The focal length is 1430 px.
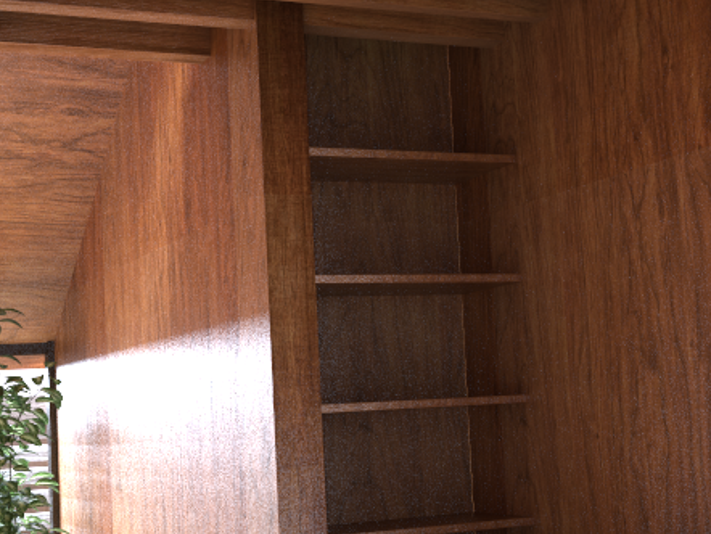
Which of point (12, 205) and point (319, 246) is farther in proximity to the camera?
point (12, 205)

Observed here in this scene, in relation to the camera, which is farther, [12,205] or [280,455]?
[12,205]

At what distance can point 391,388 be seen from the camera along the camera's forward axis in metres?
4.69

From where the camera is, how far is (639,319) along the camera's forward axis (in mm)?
3863

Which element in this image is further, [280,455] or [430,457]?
[430,457]

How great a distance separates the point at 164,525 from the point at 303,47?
1.87 metres

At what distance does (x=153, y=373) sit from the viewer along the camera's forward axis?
5251mm

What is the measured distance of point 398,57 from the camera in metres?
4.85

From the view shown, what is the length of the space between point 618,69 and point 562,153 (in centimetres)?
37

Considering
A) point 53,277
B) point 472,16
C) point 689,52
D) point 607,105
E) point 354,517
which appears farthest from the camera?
point 53,277

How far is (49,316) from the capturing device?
6.69 metres

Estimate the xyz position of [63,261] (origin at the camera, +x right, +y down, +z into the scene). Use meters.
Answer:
(-1.28, -0.02, 6.39)

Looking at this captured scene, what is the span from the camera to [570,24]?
4193 millimetres

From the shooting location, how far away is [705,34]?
11.8 ft

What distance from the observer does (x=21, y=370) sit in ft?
22.3

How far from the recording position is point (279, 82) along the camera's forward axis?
13.8 ft

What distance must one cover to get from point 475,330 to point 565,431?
0.64 meters

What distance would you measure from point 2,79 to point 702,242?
9.60 feet

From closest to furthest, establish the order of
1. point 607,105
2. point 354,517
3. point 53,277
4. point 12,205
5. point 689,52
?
point 689,52 → point 607,105 → point 354,517 → point 12,205 → point 53,277

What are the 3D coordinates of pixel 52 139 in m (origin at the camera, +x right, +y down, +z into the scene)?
(-1.19, -0.50, 5.75)

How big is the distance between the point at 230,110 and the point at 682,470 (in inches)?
69.5

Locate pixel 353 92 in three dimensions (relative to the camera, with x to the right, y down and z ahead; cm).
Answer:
(-1, -58, 477)

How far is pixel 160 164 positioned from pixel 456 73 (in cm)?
112
